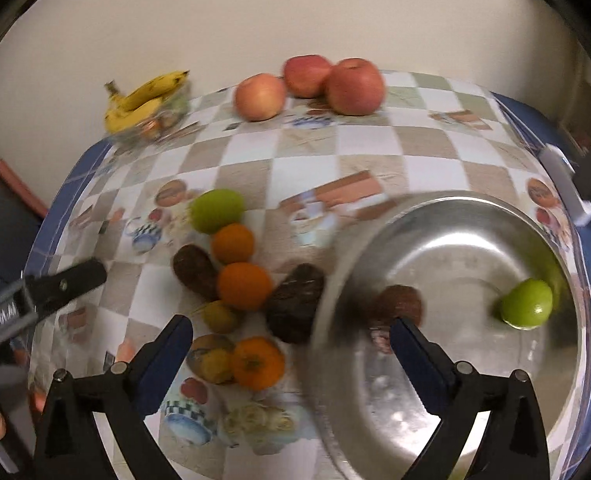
### What's the depth of the surface at (476, 286) in this frame?
a. 89 centimetres
b. 15 centimetres
c. 27 centimetres
d. 49 centimetres
b

### Estimate the distance from the camera to the surface at (452, 223).
a. 10 centimetres
b. 27 centimetres
c. 16 centimetres
c

### Tell me the distance from the viewpoint to the surface at (469, 174).
a. 37 centimetres
b. 26 centimetres
c. 19 centimetres
c

### The surface at (419, 236) or the surface at (338, 125): which one is nearer the camera?
a. the surface at (419, 236)
b. the surface at (338, 125)
a

### Under 9 centimetres from the camera, the surface at (422, 220)?
a. Yes
b. No
b

### Where along the depth axis is the surface at (307, 174), counting from the camera?
a. 23 centimetres
b. 55 centimetres
c. 14 centimetres
d. 35 centimetres
a

### Please determine how far apart the surface at (338, 125) and the surface at (307, 174) are.
a. 22 centimetres
b. 14 centimetres
c. 9 centimetres
c

